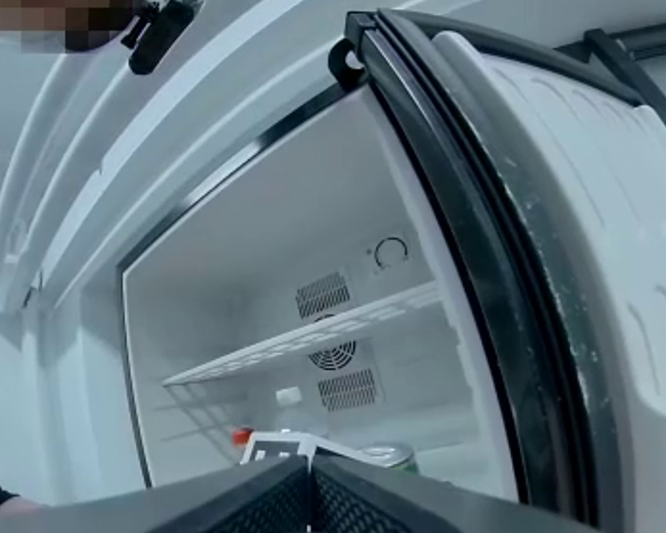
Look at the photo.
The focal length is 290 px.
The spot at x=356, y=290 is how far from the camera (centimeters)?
40.8 centimeters.
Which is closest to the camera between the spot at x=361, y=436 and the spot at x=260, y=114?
The spot at x=361, y=436.
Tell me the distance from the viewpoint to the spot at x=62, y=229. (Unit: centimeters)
118.4 centimeters.
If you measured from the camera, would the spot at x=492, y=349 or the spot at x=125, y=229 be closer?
The spot at x=492, y=349.
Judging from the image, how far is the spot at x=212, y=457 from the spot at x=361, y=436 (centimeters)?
21.5 centimeters.
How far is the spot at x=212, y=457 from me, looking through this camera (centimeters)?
32.3 centimeters.
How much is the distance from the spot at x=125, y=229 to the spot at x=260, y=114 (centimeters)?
84.2 centimeters.
